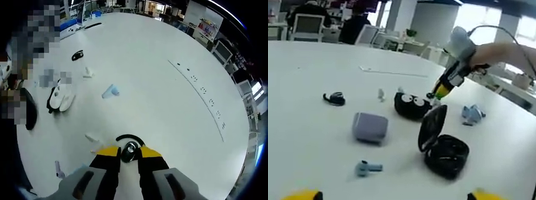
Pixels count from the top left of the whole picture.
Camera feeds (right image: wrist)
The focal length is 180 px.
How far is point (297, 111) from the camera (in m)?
0.267
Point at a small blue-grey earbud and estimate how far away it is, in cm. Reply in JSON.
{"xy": [366, 168], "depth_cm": 18.8}
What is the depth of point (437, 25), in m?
5.784
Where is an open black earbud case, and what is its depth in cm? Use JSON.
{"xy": [441, 150], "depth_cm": 23.8}
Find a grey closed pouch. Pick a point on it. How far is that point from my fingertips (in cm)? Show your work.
Where the fingertips would meet: at (390, 179), depth ~ 12.4 cm
Grey closed pouch: at (370, 127), depth ~ 24.2 cm
Forward = object depth - fingertip depth = 24.2 - 12.4 = 11.8 cm
Right of the fingertips ~ -2.9 cm
Down from the fingertips ~ -2.7 cm
Distance = sqrt(forward**2 + right**2 + down**2) = sqrt(11.8**2 + (-2.9)**2 + (-2.7)**2) = 12.4 cm
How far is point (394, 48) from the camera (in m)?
4.427
